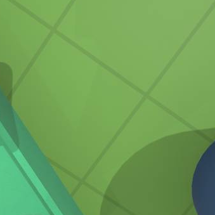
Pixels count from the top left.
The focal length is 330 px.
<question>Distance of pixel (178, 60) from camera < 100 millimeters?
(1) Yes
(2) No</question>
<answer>2</answer>
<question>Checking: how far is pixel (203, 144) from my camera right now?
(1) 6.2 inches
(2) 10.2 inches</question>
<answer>1</answer>
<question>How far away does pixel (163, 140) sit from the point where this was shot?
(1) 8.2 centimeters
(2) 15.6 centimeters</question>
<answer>2</answer>
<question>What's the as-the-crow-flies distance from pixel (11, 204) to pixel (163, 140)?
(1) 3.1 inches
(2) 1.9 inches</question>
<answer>1</answer>
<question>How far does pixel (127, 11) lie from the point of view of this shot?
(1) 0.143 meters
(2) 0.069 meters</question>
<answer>1</answer>
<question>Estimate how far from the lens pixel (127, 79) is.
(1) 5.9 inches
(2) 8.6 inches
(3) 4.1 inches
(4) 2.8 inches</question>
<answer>1</answer>
